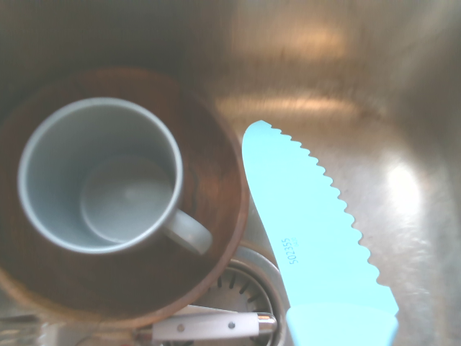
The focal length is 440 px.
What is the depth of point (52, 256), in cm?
29.6
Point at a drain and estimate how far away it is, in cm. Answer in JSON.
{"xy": [245, 288], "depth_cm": 32.9}
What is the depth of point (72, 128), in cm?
27.0
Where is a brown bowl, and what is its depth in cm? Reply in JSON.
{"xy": [216, 181], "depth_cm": 32.6}
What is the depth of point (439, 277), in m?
0.322
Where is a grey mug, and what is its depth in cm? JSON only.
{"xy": [100, 176], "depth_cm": 31.9}
